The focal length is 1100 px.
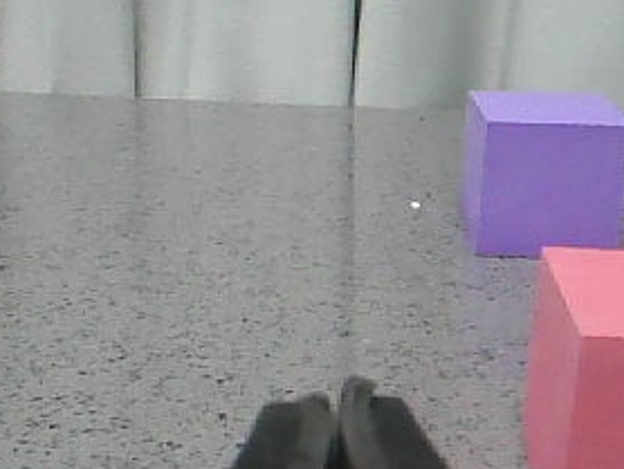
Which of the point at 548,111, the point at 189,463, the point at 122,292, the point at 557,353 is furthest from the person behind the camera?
the point at 548,111

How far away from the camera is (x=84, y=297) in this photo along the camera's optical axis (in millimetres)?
419

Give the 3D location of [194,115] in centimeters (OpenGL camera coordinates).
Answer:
(-7.4, 7.5, -68.9)

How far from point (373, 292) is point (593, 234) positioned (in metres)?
0.10

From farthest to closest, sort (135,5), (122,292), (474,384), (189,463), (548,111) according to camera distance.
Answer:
(135,5) > (548,111) > (122,292) > (474,384) > (189,463)

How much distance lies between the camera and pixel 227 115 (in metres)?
0.70

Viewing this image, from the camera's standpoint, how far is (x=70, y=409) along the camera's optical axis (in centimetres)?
33.8

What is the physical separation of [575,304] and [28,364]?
18.6 cm

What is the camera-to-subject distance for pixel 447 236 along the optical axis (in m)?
0.49

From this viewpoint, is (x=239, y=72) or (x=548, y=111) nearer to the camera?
(x=548, y=111)

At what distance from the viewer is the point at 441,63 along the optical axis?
729mm

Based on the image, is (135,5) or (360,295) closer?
(360,295)

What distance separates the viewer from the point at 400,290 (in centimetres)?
43.5

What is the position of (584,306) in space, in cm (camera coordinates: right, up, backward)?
(6.8, -1.8, -27.4)

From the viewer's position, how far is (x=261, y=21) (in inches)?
28.16

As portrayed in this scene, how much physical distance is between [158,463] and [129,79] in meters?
0.46

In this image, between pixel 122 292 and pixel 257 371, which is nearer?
pixel 257 371

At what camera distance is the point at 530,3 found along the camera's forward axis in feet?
2.32

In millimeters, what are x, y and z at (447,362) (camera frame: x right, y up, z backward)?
(46, -44, -374)

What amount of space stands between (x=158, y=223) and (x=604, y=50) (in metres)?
0.35

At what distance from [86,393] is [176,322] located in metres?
0.06

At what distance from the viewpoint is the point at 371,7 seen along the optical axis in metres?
0.71

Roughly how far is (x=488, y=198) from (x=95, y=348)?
17.9 centimetres
